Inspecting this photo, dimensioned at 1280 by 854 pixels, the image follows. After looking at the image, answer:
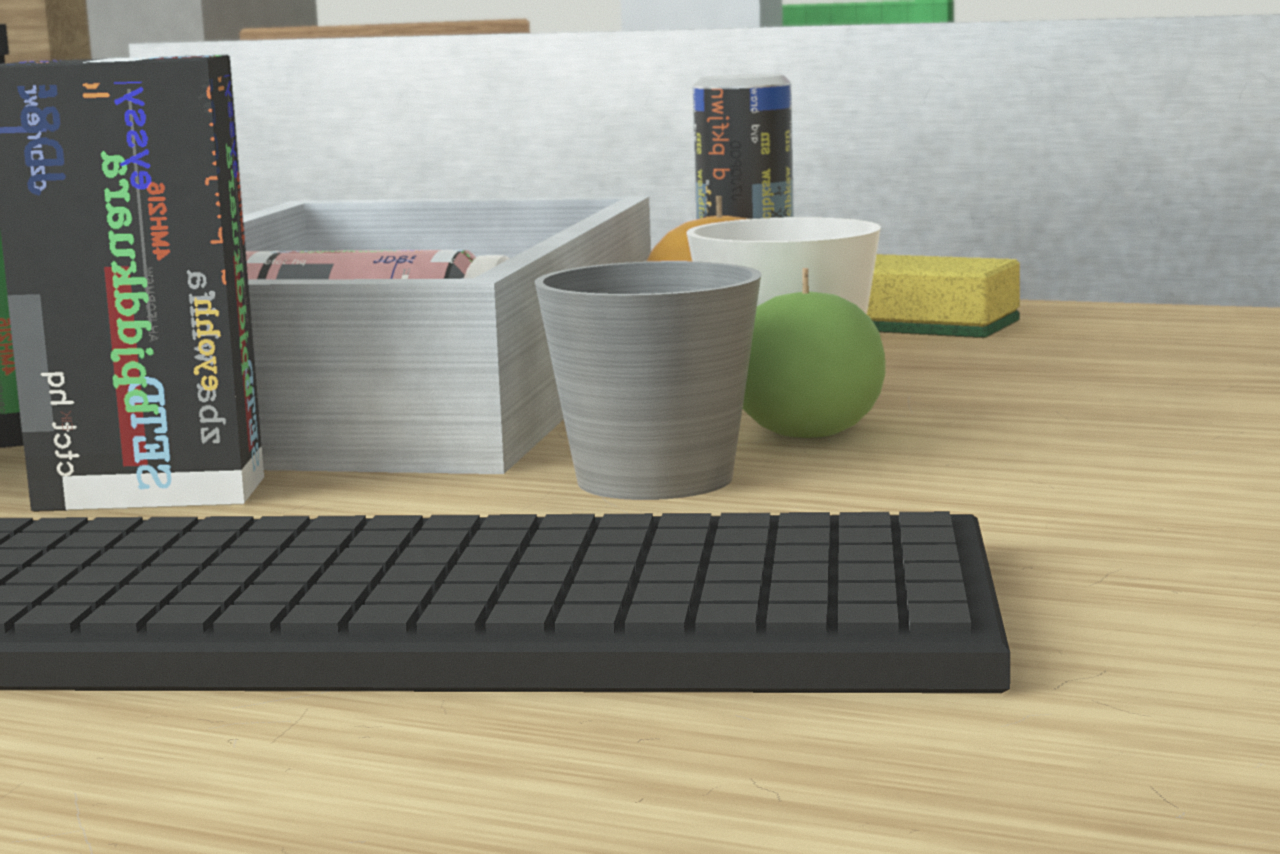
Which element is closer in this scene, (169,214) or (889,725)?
(889,725)

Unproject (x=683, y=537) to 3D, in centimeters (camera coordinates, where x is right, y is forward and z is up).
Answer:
(1.3, 60.6, -3.4)

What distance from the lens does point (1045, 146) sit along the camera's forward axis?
4.452 ft

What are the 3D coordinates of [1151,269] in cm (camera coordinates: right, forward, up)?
(35.1, 134.6, 10.8)

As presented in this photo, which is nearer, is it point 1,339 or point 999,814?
point 999,814

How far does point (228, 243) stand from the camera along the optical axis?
2.359 ft

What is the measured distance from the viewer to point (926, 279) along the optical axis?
101.7 cm

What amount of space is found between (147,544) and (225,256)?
0.447 ft

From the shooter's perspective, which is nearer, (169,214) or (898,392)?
(169,214)

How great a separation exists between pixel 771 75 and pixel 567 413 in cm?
38.1

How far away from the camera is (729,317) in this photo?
70.4 cm

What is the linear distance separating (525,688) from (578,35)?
1.022 metres

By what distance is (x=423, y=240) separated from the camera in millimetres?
1051

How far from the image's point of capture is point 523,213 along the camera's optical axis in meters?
1.037

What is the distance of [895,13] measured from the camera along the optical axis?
3571mm

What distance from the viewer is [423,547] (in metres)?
0.606

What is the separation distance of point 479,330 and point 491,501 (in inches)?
2.80
